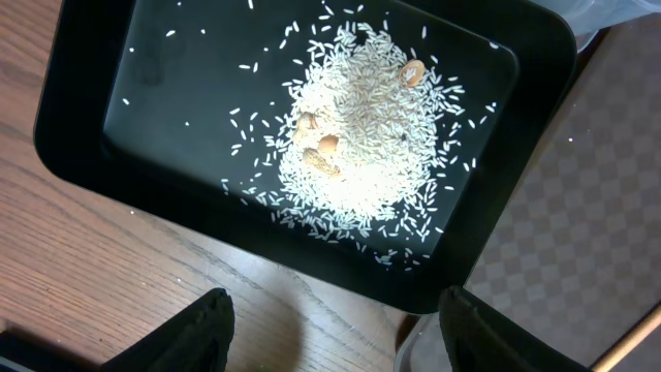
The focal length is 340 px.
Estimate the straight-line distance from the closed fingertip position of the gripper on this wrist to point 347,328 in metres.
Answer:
0.177

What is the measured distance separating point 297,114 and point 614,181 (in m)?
0.220

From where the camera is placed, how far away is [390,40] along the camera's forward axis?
0.698 feet

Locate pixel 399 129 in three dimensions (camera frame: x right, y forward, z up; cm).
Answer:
(4.3, 22.1, 3.8)

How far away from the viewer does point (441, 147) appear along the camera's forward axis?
22.4 centimetres

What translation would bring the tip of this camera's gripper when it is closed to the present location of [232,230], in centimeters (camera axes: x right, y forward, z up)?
(-6.3, 11.9, 0.6)

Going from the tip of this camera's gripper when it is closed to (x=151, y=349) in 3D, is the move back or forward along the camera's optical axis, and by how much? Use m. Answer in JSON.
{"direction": "back", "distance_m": 0.034}

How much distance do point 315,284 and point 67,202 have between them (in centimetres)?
19.2

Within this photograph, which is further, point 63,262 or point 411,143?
point 63,262

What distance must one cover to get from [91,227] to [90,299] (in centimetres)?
5.9

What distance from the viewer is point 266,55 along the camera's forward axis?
8.52 inches

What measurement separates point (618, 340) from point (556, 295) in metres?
0.061

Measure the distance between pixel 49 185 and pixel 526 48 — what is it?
0.337 m

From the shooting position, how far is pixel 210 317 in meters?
0.083

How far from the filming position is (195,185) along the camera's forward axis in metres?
0.235

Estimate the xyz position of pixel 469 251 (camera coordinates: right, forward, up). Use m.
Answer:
(0.086, 0.212, -0.041)

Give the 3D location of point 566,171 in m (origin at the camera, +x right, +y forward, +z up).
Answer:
(0.159, 0.226, 0.011)

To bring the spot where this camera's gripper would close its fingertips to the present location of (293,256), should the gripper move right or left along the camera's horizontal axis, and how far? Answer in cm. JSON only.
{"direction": "left", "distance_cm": 2.4}

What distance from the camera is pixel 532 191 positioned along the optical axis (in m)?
0.229

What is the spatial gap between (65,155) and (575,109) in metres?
0.330

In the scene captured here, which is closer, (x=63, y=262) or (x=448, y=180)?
(x=448, y=180)

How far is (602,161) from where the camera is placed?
22.4 cm

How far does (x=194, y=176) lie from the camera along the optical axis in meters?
0.233

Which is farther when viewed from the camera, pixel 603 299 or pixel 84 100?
pixel 603 299

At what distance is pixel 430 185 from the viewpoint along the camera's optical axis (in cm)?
23.0
